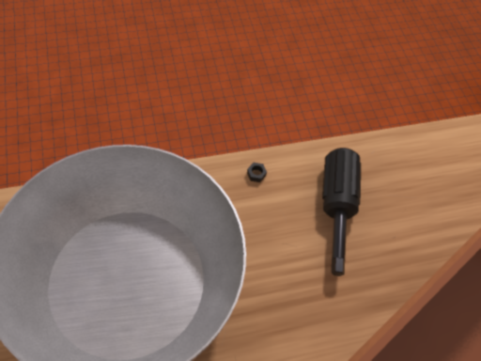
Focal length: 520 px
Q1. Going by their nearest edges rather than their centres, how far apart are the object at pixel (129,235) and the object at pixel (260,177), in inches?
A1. 2.2

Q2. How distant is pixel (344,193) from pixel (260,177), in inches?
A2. 2.5

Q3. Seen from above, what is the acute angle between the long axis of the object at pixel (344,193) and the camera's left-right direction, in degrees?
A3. 82

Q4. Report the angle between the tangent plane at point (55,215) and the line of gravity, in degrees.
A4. 33

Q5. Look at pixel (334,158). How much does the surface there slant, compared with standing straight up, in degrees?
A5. 39

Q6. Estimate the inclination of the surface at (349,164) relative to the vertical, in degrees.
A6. 84

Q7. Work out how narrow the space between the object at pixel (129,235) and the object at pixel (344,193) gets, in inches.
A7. 2.7

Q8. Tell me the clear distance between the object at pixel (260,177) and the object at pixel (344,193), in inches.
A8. 1.6

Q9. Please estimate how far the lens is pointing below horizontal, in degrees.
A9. 60

